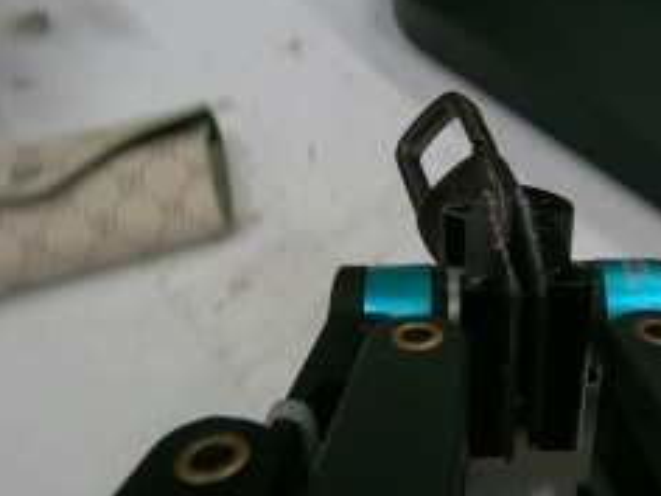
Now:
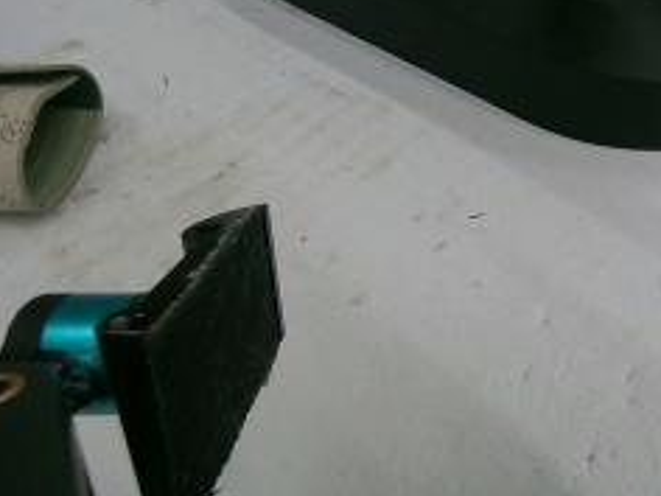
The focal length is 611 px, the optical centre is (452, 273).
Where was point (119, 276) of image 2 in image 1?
[275, 385]
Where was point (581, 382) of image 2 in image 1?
out of view
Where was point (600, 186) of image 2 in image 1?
out of view
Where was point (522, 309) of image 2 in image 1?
out of view
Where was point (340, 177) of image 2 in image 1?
hidden
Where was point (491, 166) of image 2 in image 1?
hidden
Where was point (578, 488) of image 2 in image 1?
out of view
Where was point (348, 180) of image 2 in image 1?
hidden
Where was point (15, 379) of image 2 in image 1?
on the gripper
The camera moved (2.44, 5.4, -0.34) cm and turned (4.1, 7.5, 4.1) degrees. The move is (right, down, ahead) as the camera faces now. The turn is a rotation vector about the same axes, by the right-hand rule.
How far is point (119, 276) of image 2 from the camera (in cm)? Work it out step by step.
Match in image 1: (275, 385)
Lens distortion: small
Without the rotation = (275, 385) rotated by (-4.1, -7.5, -4.1) degrees = (191, 454)
Parallax in y = 454 − 276 = 178 px
Pixels from centre = 454 − 273 = 181 px
Depth = (focal length × move down − pixels from centre × move ahead) / parallax = (611 × 5.4 − 181 × (-0.34)) / 178 = (3299.4 − (-61.54)) / 178 = 3360.94 / 178 = 18.9 cm
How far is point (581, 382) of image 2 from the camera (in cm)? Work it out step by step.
Match in image 1: out of view, so can't triangulate
Estimated depth ≈ 16.4 cm
